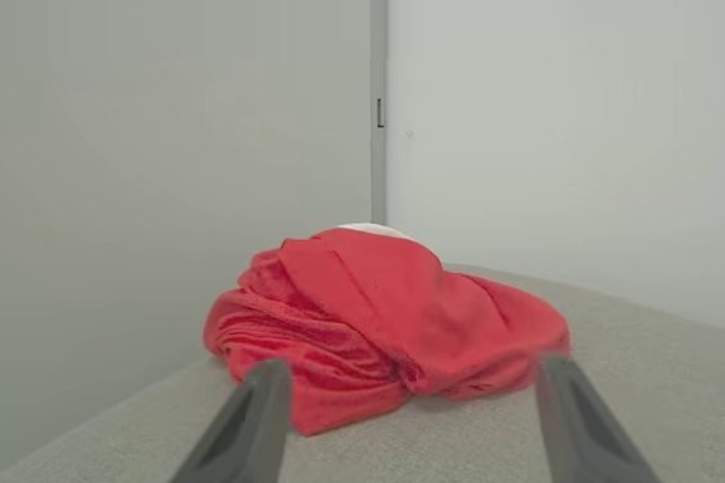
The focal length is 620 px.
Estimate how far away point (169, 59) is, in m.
0.559
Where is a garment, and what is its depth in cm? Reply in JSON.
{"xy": [383, 325], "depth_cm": 35.7}
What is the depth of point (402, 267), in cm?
38.2
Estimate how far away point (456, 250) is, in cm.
85.2
